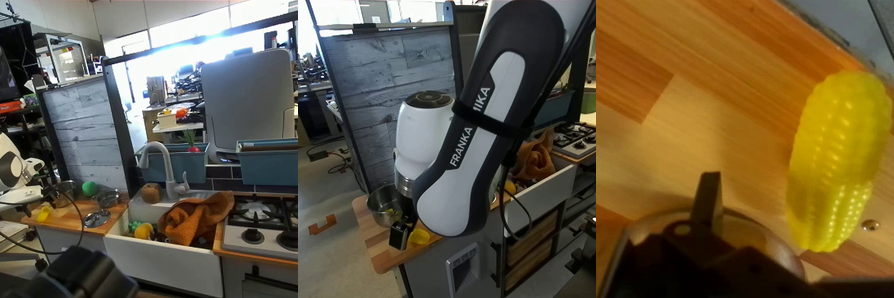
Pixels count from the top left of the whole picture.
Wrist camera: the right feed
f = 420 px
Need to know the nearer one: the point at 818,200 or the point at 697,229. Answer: point at 697,229
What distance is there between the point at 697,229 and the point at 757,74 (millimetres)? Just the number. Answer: 70
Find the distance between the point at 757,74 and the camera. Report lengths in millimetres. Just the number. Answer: 160
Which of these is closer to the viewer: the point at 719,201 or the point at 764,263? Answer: point at 764,263
